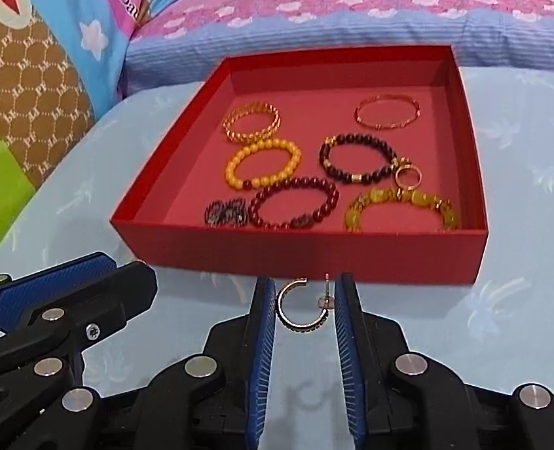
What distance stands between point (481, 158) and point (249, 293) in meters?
0.207

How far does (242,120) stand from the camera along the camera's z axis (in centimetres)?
40.6

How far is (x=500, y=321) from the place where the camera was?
20.6 centimetres

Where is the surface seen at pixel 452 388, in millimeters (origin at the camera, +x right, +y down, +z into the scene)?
(34, 33, 71)

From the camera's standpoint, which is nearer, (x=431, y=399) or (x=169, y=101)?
(x=431, y=399)

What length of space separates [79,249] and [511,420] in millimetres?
347

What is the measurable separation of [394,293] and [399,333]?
15.2 cm

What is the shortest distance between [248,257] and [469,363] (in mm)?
147

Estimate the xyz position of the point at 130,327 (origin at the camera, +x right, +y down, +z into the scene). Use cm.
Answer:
(-10.3, 7.3, 26.6)

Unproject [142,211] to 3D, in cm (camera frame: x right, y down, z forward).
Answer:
(-10.4, -0.9, 30.1)

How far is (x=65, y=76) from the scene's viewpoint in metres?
0.443

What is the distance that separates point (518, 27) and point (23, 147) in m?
0.604

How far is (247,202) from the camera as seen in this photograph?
12.69 inches

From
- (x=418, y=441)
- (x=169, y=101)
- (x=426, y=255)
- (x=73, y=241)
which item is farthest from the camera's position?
(x=169, y=101)

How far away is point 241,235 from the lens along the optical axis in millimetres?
237

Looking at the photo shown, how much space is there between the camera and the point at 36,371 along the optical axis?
73mm

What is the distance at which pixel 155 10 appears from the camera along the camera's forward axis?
64.3cm

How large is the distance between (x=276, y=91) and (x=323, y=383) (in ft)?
1.048

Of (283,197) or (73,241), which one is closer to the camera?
(283,197)

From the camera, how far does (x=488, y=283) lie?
225mm

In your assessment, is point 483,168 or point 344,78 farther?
point 344,78

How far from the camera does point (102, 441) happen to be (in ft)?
0.221

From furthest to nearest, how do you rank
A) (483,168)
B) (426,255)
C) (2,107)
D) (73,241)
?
(2,107), (73,241), (483,168), (426,255)
